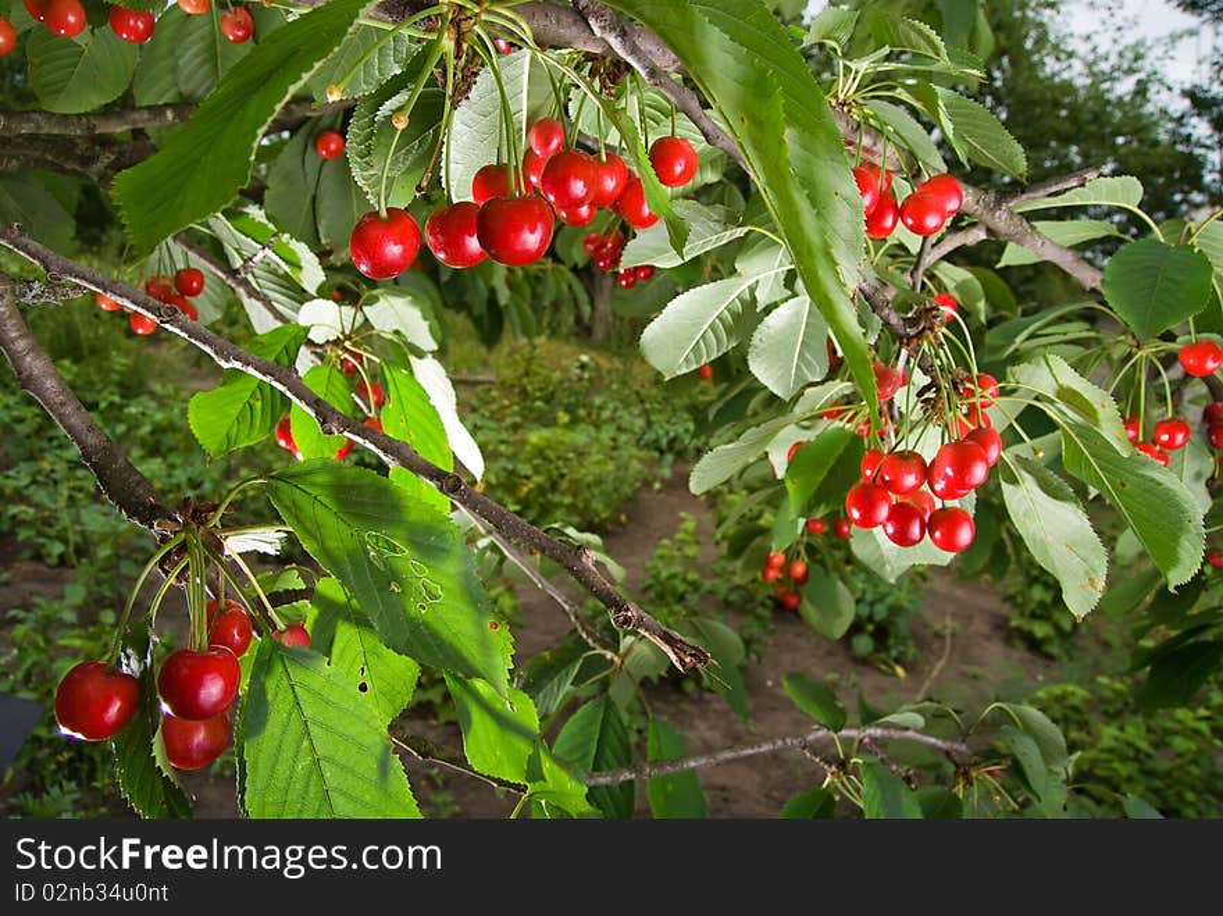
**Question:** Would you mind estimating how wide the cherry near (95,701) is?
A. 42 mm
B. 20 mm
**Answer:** B

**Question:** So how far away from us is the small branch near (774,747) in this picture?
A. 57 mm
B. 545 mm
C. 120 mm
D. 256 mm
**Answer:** B

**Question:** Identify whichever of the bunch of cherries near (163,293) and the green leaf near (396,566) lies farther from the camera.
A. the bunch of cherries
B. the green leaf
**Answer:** A

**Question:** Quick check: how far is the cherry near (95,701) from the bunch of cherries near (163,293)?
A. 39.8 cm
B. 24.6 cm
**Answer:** A

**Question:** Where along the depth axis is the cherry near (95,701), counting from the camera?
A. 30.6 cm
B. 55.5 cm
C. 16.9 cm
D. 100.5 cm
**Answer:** A

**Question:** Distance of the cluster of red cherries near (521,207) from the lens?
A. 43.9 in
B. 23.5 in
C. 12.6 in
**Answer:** C

